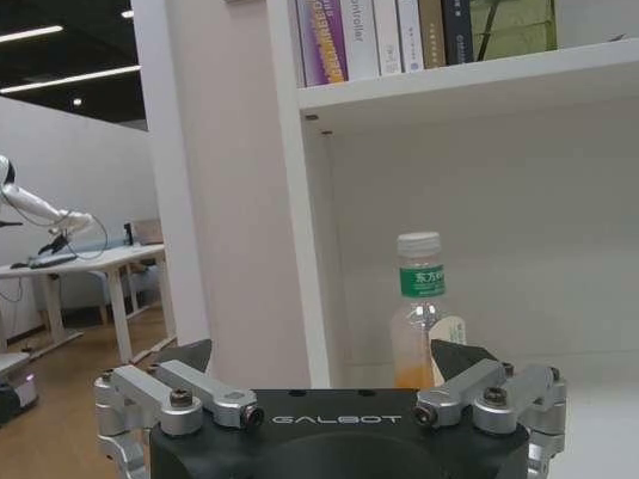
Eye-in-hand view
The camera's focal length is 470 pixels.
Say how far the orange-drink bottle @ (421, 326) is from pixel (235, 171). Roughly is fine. 38 cm
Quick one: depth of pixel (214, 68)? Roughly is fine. 67 cm
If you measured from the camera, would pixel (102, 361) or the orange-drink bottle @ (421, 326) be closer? The orange-drink bottle @ (421, 326)
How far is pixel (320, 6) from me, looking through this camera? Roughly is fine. 46 cm
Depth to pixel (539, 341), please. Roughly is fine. 65 cm
